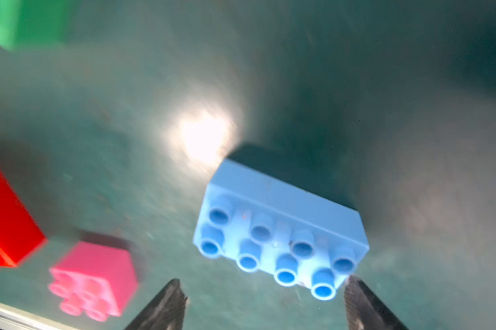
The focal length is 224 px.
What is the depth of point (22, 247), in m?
0.13
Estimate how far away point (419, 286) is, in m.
0.12
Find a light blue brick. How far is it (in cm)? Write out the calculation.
Pixel: (280, 225)
Edge pixels: (202, 201), (360, 261)
Span in pixels = √((360 - 202)² + (261 - 201)²) = 169 px
Physical span ≈ 6.5 cm
Depth = focal length × physical span / span in pixels = 224 × 6.5 / 169 = 8.6 cm
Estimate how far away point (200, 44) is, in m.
0.08
